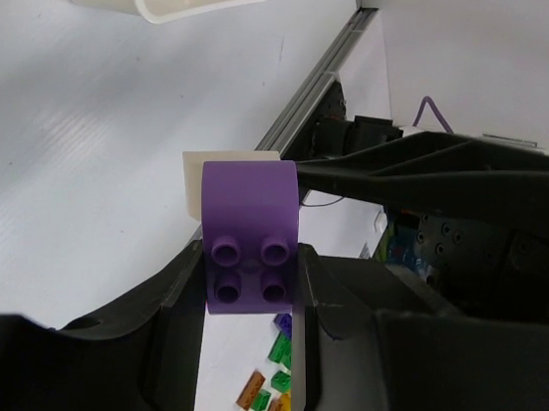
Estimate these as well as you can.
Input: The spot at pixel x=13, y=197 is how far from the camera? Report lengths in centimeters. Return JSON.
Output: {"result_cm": 28}
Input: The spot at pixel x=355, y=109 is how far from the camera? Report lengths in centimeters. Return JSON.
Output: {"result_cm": 74}
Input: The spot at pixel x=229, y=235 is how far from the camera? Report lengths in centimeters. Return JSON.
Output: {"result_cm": 13}
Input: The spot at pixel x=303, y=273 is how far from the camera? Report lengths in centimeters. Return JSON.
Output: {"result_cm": 11}
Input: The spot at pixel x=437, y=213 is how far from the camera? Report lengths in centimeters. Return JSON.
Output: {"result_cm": 13}
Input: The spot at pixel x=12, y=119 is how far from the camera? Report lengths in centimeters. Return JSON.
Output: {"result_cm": 27}
